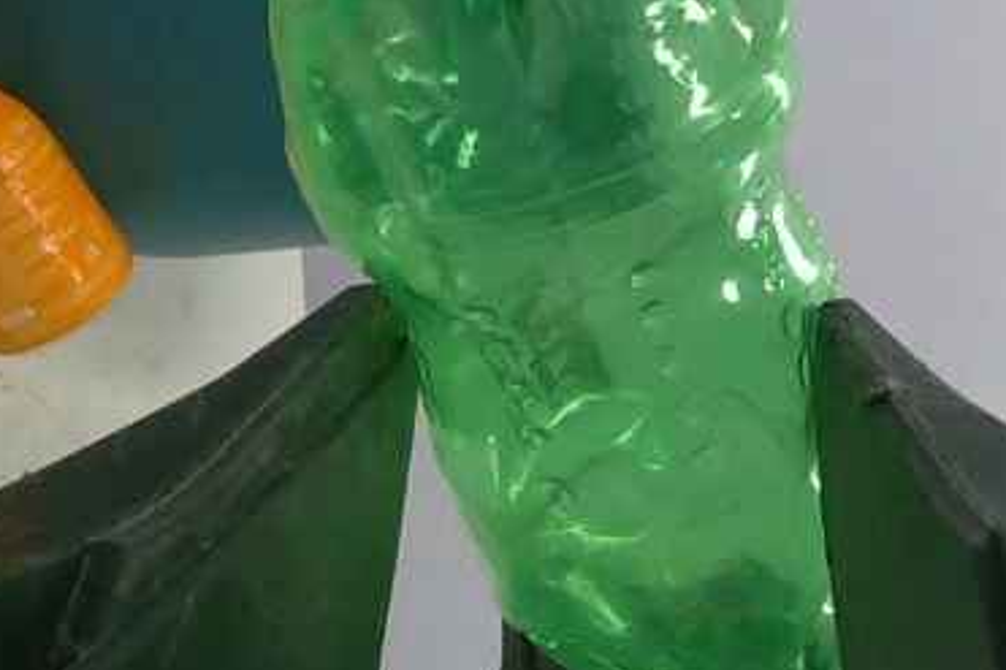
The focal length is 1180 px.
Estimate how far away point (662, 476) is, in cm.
13.4
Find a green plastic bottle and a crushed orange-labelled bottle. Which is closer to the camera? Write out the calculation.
Green plastic bottle: at (538, 58), depth ≈ 11.6 cm
Crushed orange-labelled bottle: at (50, 264), depth ≈ 41.5 cm
Compare the depths: 11.6 < 41.5
Closer to the camera: green plastic bottle
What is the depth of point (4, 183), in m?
0.40
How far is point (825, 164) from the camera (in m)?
0.88
